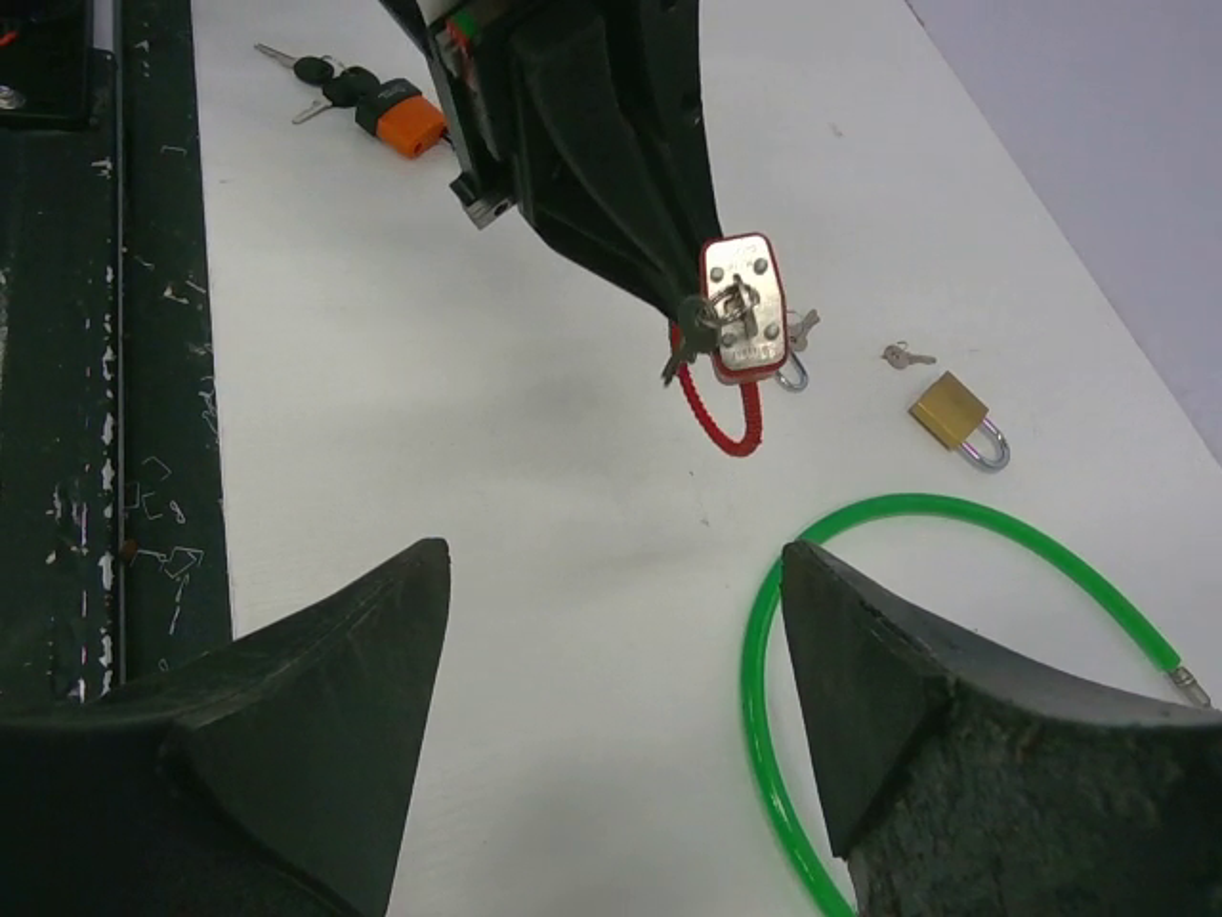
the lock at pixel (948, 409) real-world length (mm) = 74
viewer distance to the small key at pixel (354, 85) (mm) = 474
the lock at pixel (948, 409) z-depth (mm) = 495
